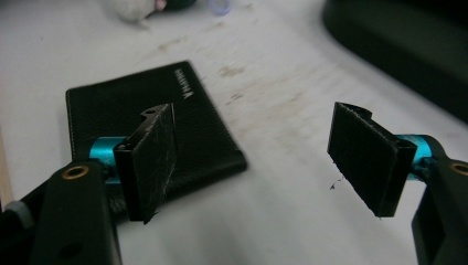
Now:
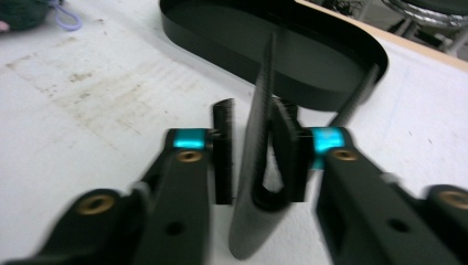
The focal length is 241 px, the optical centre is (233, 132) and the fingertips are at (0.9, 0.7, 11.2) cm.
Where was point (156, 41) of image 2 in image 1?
[315, 38]
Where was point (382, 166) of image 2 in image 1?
out of view
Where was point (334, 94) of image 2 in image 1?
out of view
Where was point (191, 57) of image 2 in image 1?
[364, 66]
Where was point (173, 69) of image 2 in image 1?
[342, 78]
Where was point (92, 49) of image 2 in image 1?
[242, 39]
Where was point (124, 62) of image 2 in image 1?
[279, 60]
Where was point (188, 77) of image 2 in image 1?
[362, 94]
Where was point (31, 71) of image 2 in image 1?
[181, 57]
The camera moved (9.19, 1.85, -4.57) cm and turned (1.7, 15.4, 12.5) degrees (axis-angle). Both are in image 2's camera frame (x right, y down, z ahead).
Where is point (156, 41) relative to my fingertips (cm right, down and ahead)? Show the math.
Same point in image 1: (315, 38)
Lens distortion: small
Without the rotation = (315, 38) rotated by (-1.7, -15.4, -12.5) degrees = (227, 42)
Disparity in x = 227 − 156 = 71 px
Pixels from centre = 227 − 233 = -6 px
Depth = (focal length × move right − pixels from centre × move ahead) ÷ disparity = (241 × 9.19 − (-6) × (-4.57)) ÷ 71 = (2214.79 − 27.42) ÷ 71 = 2187.37 ÷ 71 = 30.8 cm
Right of the camera = (x − centre x) × depth ÷ focal length = (156 − 233) × 30.8 ÷ 241 = -9.8 cm
Down from the camera = (y − centre y) × depth ÷ focal length = (41 − 132) × 30.8 ÷ 241 = -11.6 cm
Offset = (right, down, depth) − fingertips = (-9.8, -11.6, 30.8) − (0.9, 0.7, 11.2) = (-10.7, -12.3, 19.6) cm
Would closing now pinch that exact spot? no
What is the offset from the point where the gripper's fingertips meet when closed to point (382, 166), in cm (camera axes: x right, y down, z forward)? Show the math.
Same point in image 1: out of view, so can't triangulate
Depth by eye ≈ 21.4 cm
Right of the camera = (x − centre x) × depth ÷ focal length = (382 − 233) × 21.4 ÷ 241 = 13.2 cm
Down from the camera = (y − centre y) × depth ÷ focal length = (166 − 132) × 21.4 ÷ 241 = 3.0 cm
Offset = (right, down, depth) − fingertips = (13.2, 3.0, 21.4) − (0.9, 0.7, 11.2) = (12.3, 2.3, 10.2) cm
Would closing now pinch that exact spot? no
